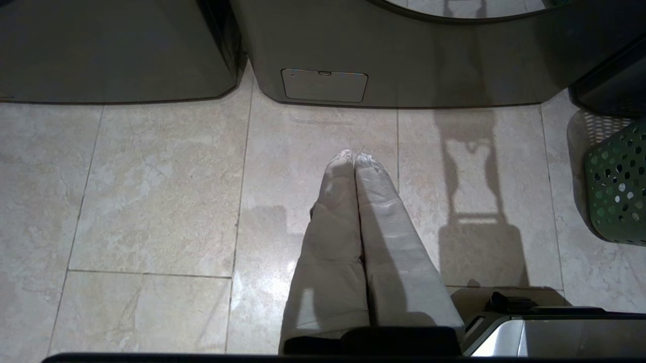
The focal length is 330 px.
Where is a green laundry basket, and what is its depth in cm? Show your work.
Pixel: (615, 160)
Opposite edges: (615, 134), (615, 241)
Size in the image = 241 - 134 = 107 px
Real size ≈ 20.7 cm
Depth = focal length · real size / size in the image = 330 · 20.7 / 107 = 63.8 cm
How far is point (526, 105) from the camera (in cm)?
75.3
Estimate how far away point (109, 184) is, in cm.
70.9
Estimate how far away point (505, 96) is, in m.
0.691
